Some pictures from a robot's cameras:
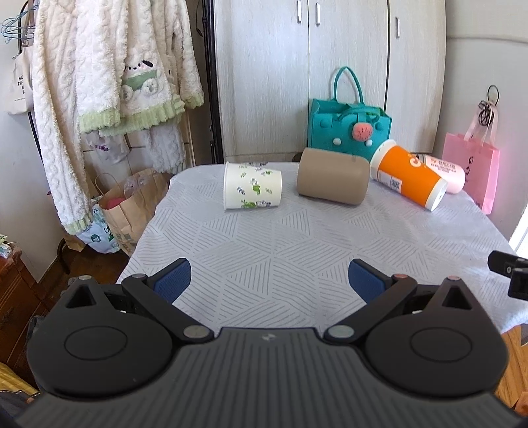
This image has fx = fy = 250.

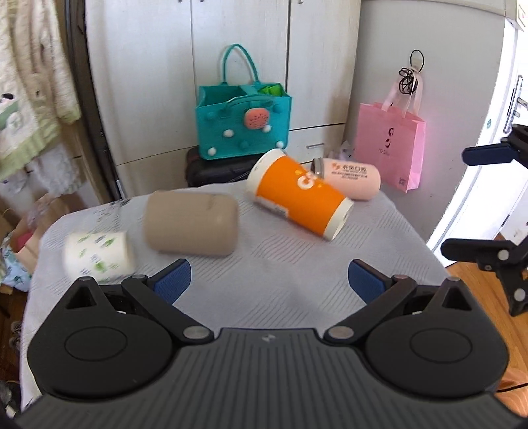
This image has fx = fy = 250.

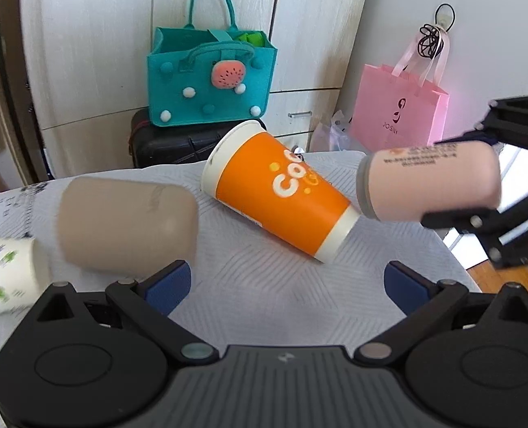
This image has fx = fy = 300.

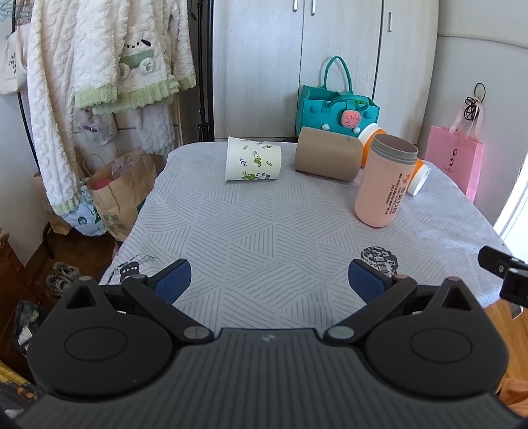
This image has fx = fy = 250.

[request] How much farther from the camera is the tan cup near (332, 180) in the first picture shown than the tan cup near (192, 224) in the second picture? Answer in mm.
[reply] 91 millimetres
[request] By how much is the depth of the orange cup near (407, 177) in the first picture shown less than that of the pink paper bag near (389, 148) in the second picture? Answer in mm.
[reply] 446 millimetres
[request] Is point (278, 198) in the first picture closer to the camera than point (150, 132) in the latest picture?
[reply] yes
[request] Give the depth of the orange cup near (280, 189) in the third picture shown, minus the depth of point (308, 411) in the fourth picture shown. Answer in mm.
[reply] 220 millimetres
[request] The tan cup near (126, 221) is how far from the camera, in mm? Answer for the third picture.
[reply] 199 millimetres
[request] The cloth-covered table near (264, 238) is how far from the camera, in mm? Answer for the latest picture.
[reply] 287 millimetres
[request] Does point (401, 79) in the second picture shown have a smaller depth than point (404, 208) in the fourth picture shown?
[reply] no
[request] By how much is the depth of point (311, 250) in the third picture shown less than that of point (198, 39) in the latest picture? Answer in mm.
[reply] 597 millimetres
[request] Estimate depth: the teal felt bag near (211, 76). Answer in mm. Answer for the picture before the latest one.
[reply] 596 millimetres
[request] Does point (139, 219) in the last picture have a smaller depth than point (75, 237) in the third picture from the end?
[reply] no
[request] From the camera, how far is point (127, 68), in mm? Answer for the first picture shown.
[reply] 503 millimetres
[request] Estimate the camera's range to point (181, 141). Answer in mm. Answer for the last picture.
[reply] 1123 millimetres
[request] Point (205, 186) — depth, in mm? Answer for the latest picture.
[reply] 367 millimetres
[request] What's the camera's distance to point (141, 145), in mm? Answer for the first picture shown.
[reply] 1117 millimetres
